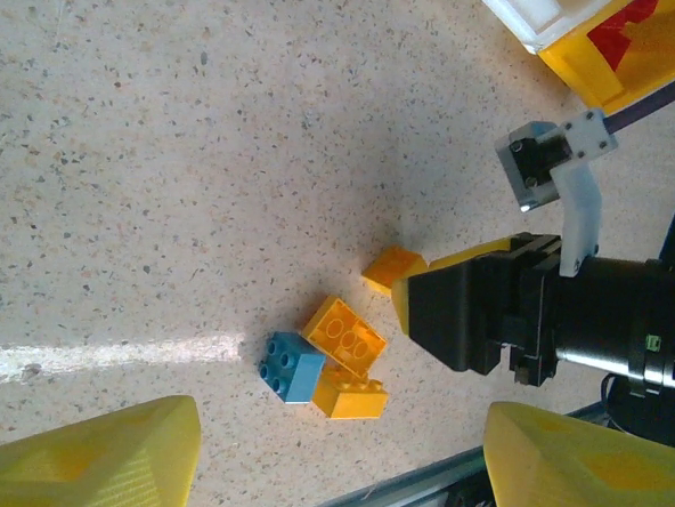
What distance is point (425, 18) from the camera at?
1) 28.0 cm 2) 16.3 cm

1) 28.0 cm

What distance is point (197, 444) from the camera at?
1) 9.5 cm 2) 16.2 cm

1) 9.5 cm

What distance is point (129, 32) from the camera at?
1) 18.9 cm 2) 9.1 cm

1) 18.9 cm

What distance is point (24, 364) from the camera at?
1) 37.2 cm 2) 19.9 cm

2) 19.9 cm

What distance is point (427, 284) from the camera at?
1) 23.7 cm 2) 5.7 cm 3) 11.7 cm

1) 23.7 cm

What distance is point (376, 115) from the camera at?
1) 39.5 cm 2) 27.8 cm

2) 27.8 cm

